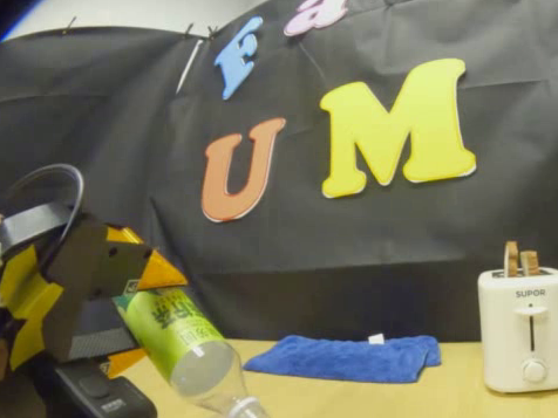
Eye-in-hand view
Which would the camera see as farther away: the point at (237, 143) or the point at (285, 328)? the point at (237, 143)
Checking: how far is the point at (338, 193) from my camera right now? approx. 88.2 cm
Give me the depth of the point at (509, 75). approx. 64.6 cm
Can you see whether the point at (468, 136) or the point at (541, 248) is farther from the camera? the point at (468, 136)
